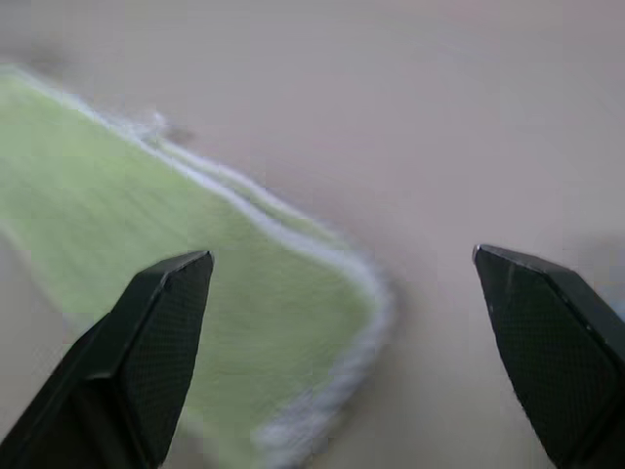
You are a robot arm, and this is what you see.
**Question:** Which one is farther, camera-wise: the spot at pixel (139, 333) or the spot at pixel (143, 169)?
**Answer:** Probably the spot at pixel (143, 169).

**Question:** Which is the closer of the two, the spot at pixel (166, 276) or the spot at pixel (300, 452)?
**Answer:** That would be the spot at pixel (166, 276).

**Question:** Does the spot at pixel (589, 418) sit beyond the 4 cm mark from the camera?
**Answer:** yes

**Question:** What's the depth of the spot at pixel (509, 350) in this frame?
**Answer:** The camera is 8.5 cm from the spot at pixel (509, 350).

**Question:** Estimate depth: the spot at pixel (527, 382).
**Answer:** Maybe 7.8 cm.

